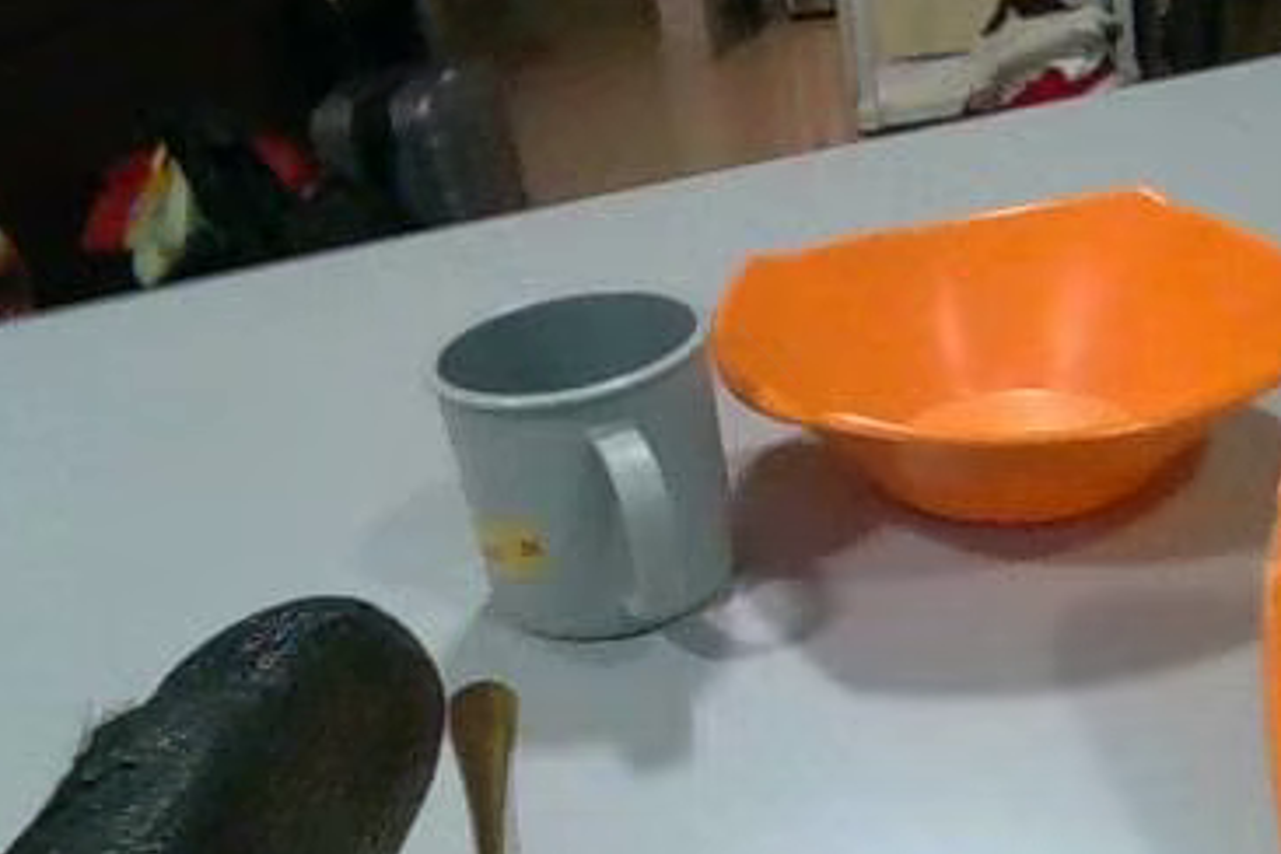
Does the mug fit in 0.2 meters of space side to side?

yes

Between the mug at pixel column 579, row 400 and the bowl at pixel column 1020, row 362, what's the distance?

Approximately 0.188 meters.

